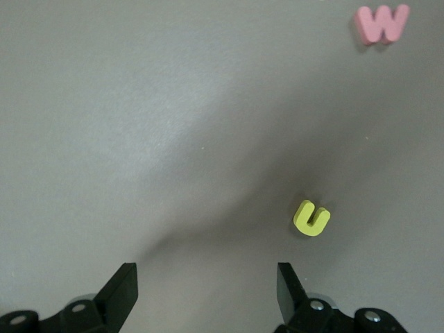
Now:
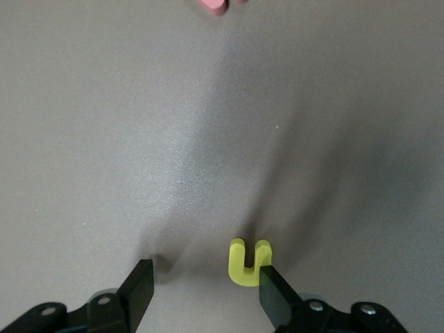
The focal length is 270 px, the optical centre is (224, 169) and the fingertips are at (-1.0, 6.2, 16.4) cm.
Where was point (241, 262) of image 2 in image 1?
[307, 216]
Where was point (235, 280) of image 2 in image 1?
[299, 227]
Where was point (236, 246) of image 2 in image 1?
[309, 204]
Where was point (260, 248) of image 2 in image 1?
[324, 211]
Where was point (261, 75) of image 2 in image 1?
[376, 105]
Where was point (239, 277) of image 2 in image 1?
[302, 226]
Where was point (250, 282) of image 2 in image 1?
[308, 231]
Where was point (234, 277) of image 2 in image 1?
[299, 224]
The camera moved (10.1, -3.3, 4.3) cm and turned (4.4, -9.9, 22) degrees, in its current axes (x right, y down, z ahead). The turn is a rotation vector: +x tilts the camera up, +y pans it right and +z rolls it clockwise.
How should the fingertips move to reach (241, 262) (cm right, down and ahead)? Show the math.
In image 1: (307, 216)
Lens distortion: small
With the camera's turn undone = (307, 216) rotated by (-4.4, 9.9, -22) degrees = (379, 194)
Disparity in x = 379 - 241 = 138 px
Pixels from centre = 379 - 224 = 155 px
Depth = (focal length × move right - pixels from centre × move ahead) / disparity = (270 × 10.1 - 155 × 4.3) / 138 = (2727 - 666.5) / 138 = 2060.5 / 138 = 14.9 cm
Right of the camera = (x - centre x) × depth / focal length = (241 - 224) × 14.9 / 270 = 0.9 cm
Down from the camera = (y - centre y) × depth / focal length = (262 - 169) × 14.9 / 270 = 5.1 cm
Offset = (right, down, depth) - fingertips = (0.9, 5.1, 14.9) - (-1.0, 6.2, 16.4) = (1.9, -1.1, -1.5) cm
Between the fingers? maybe
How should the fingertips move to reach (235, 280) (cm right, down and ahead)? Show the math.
In image 1: (299, 227)
Lens distortion: small
With the camera's turn undone = (299, 227) rotated by (-4.4, 9.9, -22) degrees = (375, 209)
Disparity in x = 375 - 235 = 140 px
Pixels from centre = 375 - 224 = 151 px
Depth = (focal length × move right - pixels from centre × move ahead) / disparity = (270 × 10.1 - 151 × 4.3) / 140 = (2727 - 649.3) / 140 = 2077.7 / 140 = 14.8 cm
Right of the camera = (x - centre x) × depth / focal length = (235 - 224) × 14.8 / 270 = 0.6 cm
Down from the camera = (y - centre y) × depth / focal length = (280 - 169) × 14.8 / 270 = 6.1 cm
Offset = (right, down, depth) - fingertips = (0.6, 6.1, 14.8) - (-1.0, 6.2, 16.4) = (1.6, -0.1, -1.6) cm
Between the fingers? yes
